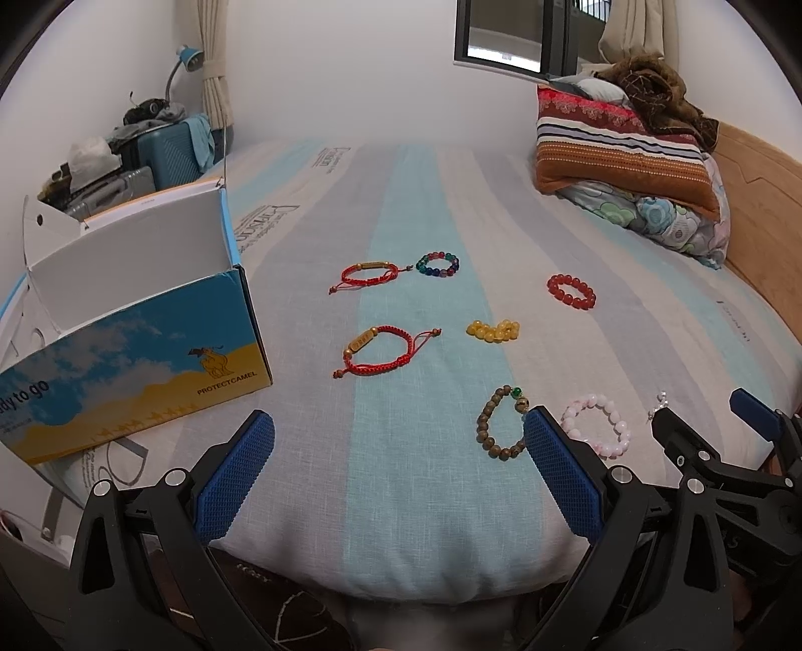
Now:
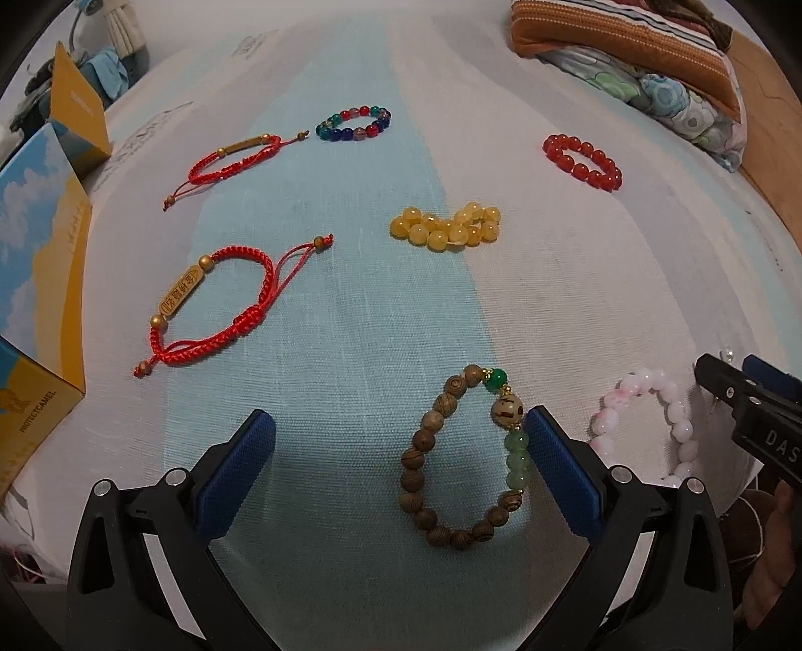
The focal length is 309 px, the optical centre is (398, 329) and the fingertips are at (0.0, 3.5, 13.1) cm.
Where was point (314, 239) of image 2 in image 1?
[432, 329]
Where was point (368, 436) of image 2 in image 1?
[463, 410]
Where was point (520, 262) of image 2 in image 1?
[528, 348]
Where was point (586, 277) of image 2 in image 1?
[562, 355]
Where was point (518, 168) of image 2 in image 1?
[531, 298]
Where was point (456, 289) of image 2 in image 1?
[498, 358]
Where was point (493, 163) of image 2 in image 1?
[517, 296]
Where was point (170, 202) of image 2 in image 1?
[333, 290]
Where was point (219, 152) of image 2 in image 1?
[358, 266]
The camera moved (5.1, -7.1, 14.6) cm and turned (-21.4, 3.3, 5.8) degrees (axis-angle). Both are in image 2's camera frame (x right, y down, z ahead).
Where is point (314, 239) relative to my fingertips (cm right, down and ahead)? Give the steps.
Match in image 1: (432, 329)
Lens distortion: small
With the camera's turn undone = (432, 329) rotated by (21.4, -3.3, -5.8) degrees = (409, 205)
Disparity in x = 409 − 314 = 95 px
Pixels from centre = 409 − 398 = 11 px
Depth = (focal length × move right − pixels from centre × move ahead) ÷ disparity = (309 × 5.1 − 11 × 14.6) ÷ 95 = (1575.9 − 160.6) ÷ 95 = 1415.3 ÷ 95 = 14.9 cm
Right of the camera ≈ -4.3 cm
Down from the camera ≈ -4.6 cm
Offset = (right, down, depth) − fingertips = (-4.3, -4.6, 14.9) − (0.0, 3.5, 13.1) = (-4.3, -8.1, 1.8) cm
Between the fingers? no
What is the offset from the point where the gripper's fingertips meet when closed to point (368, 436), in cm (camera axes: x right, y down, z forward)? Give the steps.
Match in image 1: (463, 410)
Lens distortion: small
With the camera's turn undone = (463, 410) rotated by (21.4, -3.3, -5.8) degrees = (445, 287)
Disparity in y = 287 − 436 = -149 px
Pixels from centre = 287 − 329 = -42 px
Depth = (focal length × move down − pixels from centre × move ahead) ÷ disparity = (309 × (-7.1) − (-42) × 14.6) ÷ (-149) = (-2193.9 − (-613.2)) ÷ (-149) = -1580.7 ÷ (-149) = 10.6 cm
Right of the camera ≈ -1.1 cm
Down from the camera ≈ 3.9 cm
Offset = (right, down, depth) − fingertips = (-1.1, 3.9, 10.6) − (0.0, 3.5, 13.1) = (-1.1, 0.4, -2.5) cm
Between the fingers? yes
